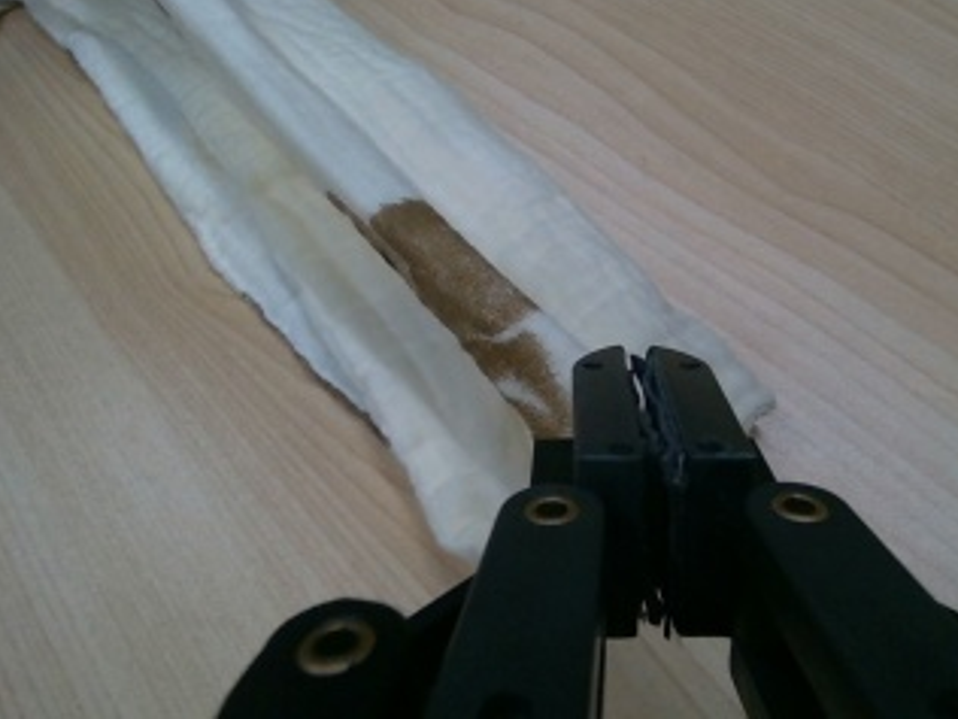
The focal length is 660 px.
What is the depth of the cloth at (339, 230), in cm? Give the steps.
Real size ~ 8.3 cm
Edge pixels: (262, 306), (469, 106)
Apparent size = sqrt((469 - 262)**2 + (306 - 106)**2) = 288 px
Distance = focal length * real size / apparent size = 660 * 8.3 / 288 = 19.0 cm
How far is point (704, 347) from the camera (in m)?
0.16
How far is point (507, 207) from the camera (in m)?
0.18
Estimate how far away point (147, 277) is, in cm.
17.7
